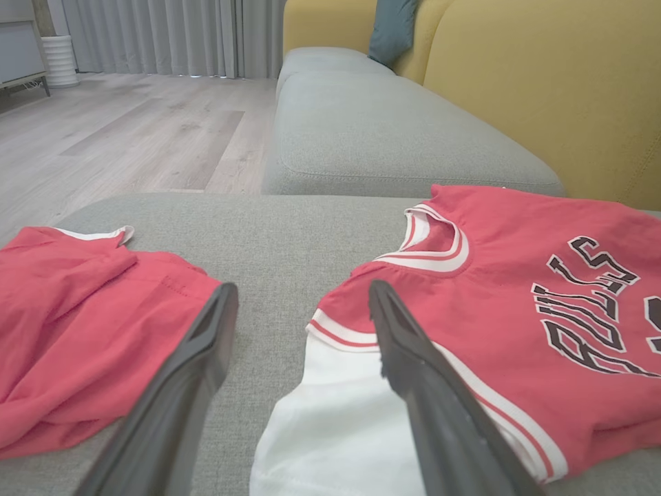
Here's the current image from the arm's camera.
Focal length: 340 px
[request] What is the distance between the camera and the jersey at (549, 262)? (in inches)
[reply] Depth: 11.2 inches.
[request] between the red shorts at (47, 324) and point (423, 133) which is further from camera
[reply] Point (423, 133) is the farther one.
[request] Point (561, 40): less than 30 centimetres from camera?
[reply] no
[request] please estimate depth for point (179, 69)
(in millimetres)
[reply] About 3229 millimetres.
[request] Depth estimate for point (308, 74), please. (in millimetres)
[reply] That's 1309 millimetres.
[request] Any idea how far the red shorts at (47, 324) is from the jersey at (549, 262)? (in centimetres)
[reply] That's roughly 35.9 centimetres.
